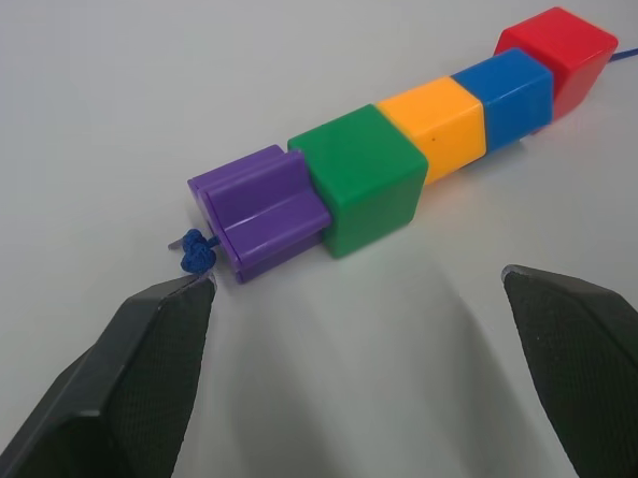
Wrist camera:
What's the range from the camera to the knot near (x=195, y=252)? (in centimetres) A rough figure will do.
13
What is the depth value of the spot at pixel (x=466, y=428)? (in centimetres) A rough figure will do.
11
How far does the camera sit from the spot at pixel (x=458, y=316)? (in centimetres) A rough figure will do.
13
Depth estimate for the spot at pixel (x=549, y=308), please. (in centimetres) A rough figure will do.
8
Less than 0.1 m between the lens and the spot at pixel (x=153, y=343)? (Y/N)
Y
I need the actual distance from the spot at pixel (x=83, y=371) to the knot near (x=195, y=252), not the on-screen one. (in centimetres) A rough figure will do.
7
